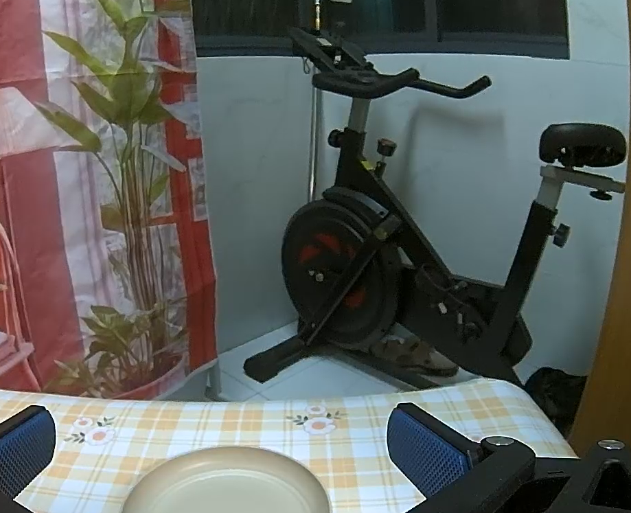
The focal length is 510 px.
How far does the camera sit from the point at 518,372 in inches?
58.31

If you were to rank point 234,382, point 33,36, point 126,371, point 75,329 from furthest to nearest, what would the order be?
point 234,382 > point 126,371 > point 75,329 > point 33,36

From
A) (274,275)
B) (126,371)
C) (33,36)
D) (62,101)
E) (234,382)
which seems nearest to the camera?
(33,36)

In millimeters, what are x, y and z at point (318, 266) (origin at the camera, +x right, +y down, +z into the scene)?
(11, 32, 1611)

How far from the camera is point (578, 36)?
1155 mm

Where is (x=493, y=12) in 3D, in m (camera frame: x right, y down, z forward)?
(0.585, -0.757, 1.411)

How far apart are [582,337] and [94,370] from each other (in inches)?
51.32

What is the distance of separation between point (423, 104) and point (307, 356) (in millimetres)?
914

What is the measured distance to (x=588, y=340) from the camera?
1.33 metres

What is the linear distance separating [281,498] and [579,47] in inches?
51.17

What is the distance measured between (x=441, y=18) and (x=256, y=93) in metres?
0.68

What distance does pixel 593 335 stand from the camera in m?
1.32

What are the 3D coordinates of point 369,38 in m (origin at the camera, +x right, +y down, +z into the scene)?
(0.224, -0.802, 1.770)

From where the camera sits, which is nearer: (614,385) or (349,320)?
(614,385)

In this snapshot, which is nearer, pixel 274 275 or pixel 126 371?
pixel 126 371

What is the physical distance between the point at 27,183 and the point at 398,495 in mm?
770

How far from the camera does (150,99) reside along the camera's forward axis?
998 mm

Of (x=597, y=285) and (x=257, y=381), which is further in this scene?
(x=257, y=381)

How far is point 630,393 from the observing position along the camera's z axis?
73.2cm

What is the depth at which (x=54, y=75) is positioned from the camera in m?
0.80

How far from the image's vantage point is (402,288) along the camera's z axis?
4.779 feet

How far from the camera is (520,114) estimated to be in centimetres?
133.5

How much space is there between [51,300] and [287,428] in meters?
0.56
